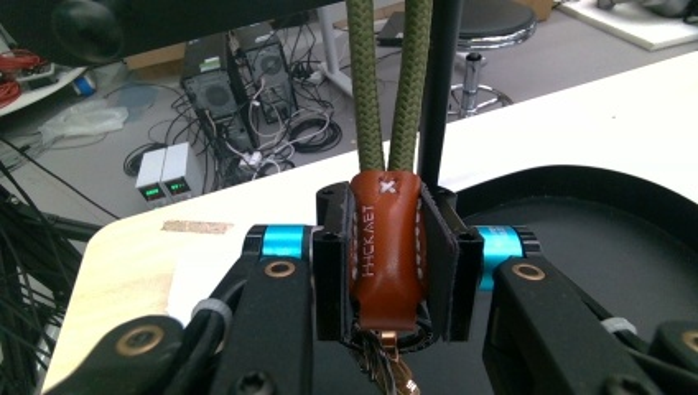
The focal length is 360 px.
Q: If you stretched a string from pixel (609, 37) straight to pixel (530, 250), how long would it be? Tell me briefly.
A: Between pixel (609, 37) and pixel (530, 250), the distance is 90.2 in.
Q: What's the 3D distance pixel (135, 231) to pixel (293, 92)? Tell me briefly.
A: The estimated distance from pixel (293, 92) to pixel (135, 231) is 51.1 in.
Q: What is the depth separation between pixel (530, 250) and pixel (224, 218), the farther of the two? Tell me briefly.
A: Seen from the camera, pixel (224, 218) lies further off than pixel (530, 250) by about 9.5 in.
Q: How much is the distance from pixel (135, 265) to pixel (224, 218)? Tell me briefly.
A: The vector from pixel (135, 265) to pixel (224, 218) has a length of 3.1 in.
